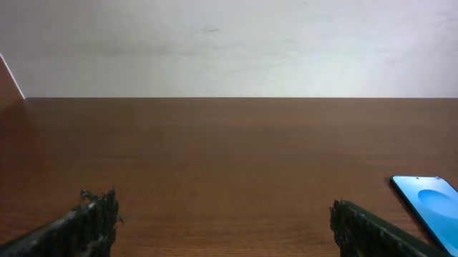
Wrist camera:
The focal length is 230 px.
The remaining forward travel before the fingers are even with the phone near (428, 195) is 172 millimeters.
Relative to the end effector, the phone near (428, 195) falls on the right.
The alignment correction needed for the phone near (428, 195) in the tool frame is 272 millimeters to the right and 148 millimeters down.
